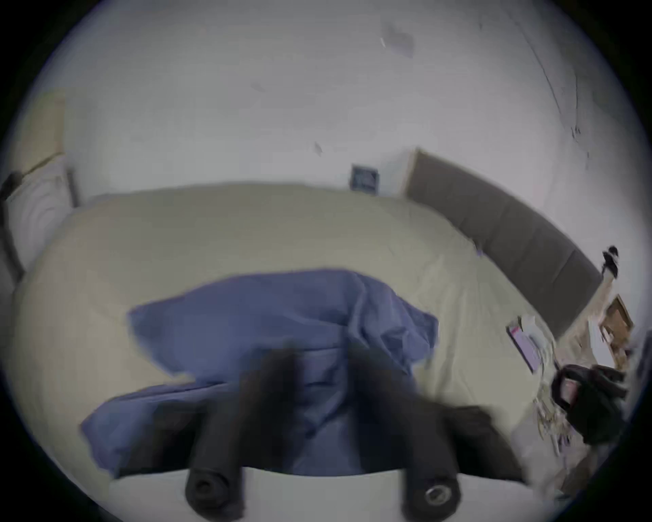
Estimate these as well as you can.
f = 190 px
Of the point at x=273, y=253 and the point at x=259, y=104, which is a longer way from the camera? point at x=259, y=104
Distance of the point at x=475, y=158 from the lens (millimeters)? 1165
Quick one: depth of the point at x=368, y=134 (millimeters)? 907
Please report the distance between the lens and the point at x=284, y=205. Use millimeters. 670
Give the depth of the point at x=194, y=260 relative to the camera. Use millimeters. 352
